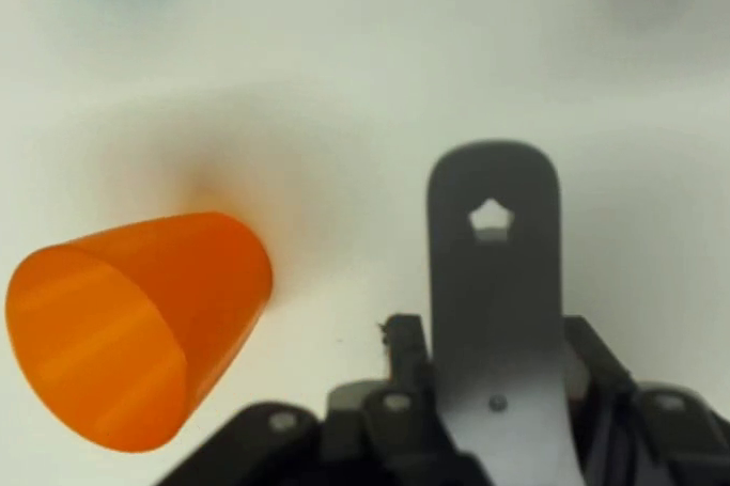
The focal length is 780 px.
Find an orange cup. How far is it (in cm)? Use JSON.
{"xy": [148, 341], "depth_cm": 32.3}
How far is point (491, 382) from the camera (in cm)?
14.3
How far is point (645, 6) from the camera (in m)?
0.225
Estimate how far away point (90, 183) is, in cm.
34.4
